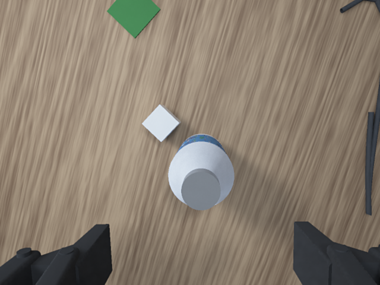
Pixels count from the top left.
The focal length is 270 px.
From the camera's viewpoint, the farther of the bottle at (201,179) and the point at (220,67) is the point at (220,67).
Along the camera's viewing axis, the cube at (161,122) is 32.8 centimetres out.
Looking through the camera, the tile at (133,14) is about 34.4 centimetres away.
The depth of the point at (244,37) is 34.3 centimetres.
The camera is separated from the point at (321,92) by 34.7 centimetres.
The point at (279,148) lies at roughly 35.7 centimetres from the camera.
